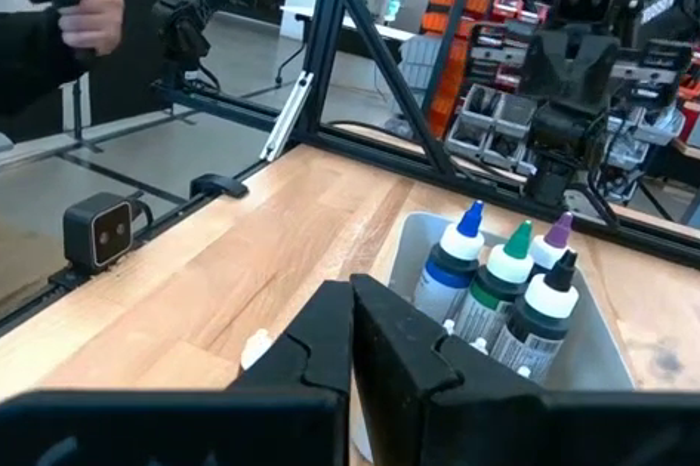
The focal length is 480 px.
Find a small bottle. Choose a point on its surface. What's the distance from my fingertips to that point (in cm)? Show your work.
Where the fingertips would meet: at (349, 291), depth: about 10.9 cm
Small bottle: at (450, 268), depth: about 33.5 cm
Ahead = object depth - fingertip depth = 33.5 - 10.9 = 22.6 cm
Right of the fingertips: about 9.2 cm
Down from the fingertips: about 2.2 cm
Total distance = sqrt(ahead^2 + right^2 + down^2) = sqrt(22.6^2 + 9.2^2 + 2.2^2) = 24.5 cm
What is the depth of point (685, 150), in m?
1.84
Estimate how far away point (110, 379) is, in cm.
28.7
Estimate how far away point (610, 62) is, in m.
0.42
